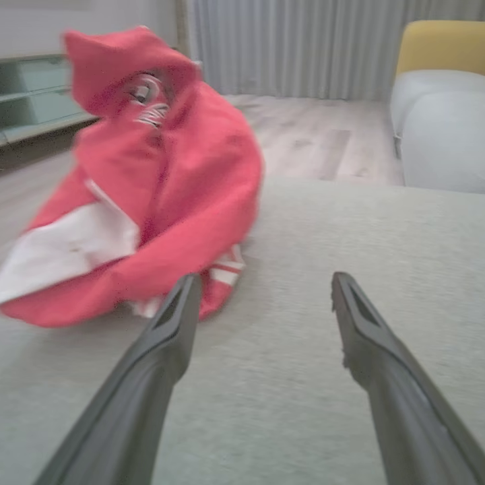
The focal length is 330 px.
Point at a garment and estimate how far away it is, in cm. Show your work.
Pixel: (145, 217)
Edge pixels: (107, 311), (182, 55)
Apparent span = sqrt((182 - 107)^2 + (311 - 55)^2) = 267 px
Real span ≈ 17.2 cm
Distance from the camera = focal length * real span / apparent span = 330 * 17.2 / 267 = 21.3 cm
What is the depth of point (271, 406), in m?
0.170
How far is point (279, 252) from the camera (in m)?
0.280
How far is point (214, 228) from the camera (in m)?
0.202
